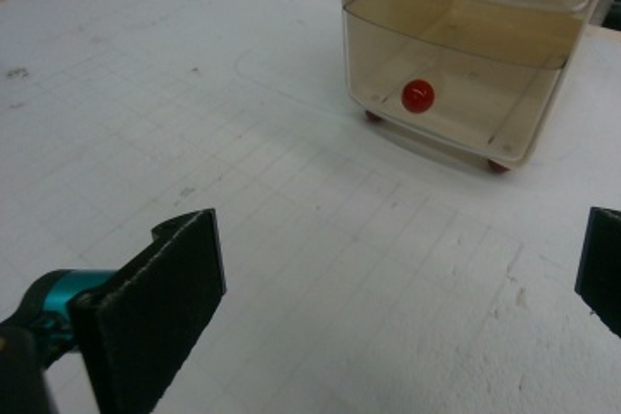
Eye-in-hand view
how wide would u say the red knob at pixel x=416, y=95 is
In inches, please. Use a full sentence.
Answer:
From the image, the width of the red knob at pixel x=416, y=95 is estimated at 0.6 in.
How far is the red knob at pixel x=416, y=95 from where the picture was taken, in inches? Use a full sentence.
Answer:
The distance between the lens and the red knob at pixel x=416, y=95 is 7.6 in.
